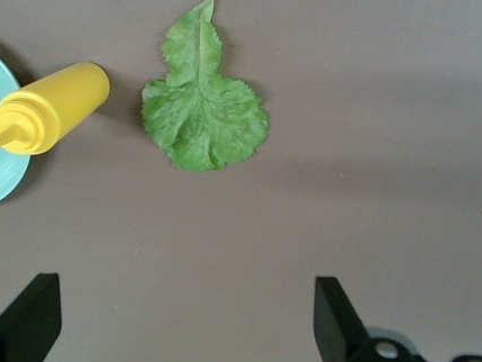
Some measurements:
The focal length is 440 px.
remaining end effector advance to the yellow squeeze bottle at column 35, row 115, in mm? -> 140
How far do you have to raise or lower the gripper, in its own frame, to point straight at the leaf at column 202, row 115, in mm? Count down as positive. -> -41
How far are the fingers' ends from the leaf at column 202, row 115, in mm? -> 278
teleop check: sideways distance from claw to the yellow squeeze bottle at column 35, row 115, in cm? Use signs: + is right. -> -11.4
